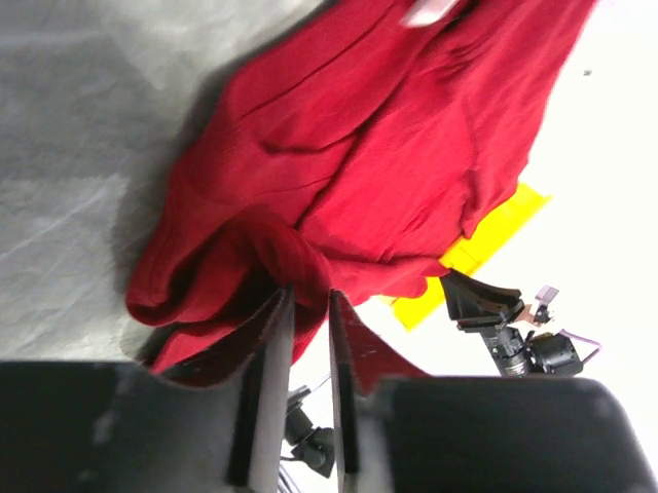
What's the distance from my viewpoint to the spot at pixel (157, 198)?
A: 0.11 metres
B: 0.25 metres
C: 0.02 metres
D: 0.05 metres
A

Which has the larger distance to the camera, the spot at pixel (300, 219) or the spot at pixel (292, 121)?
A: the spot at pixel (300, 219)
B: the spot at pixel (292, 121)
A

how far between the spot at pixel (543, 294) and the spot at pixel (292, 121)
A: 1.18 metres
B: 0.57 metres
C: 5.08 metres
D: 2.45 metres
B

Give me the depth of the spot at pixel (543, 294).
A: 1.21 metres
B: 2.52 metres
C: 0.58 metres
D: 5.24 metres
C

depth of the spot at pixel (507, 335)
A: 0.93 metres
B: 1.35 metres
C: 0.63 metres
D: 1.97 metres
C

Camera distance of the spot at pixel (74, 254)?
A: 0.11 metres
B: 0.02 metres
C: 0.01 metres
D: 0.05 metres
A

